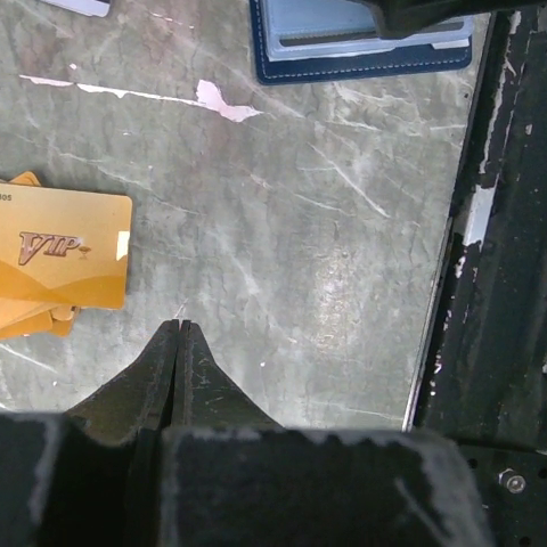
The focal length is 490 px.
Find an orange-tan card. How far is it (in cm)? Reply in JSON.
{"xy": [38, 239], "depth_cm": 23.0}
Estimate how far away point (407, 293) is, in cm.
25.3
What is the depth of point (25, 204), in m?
0.228
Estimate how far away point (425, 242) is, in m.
0.249
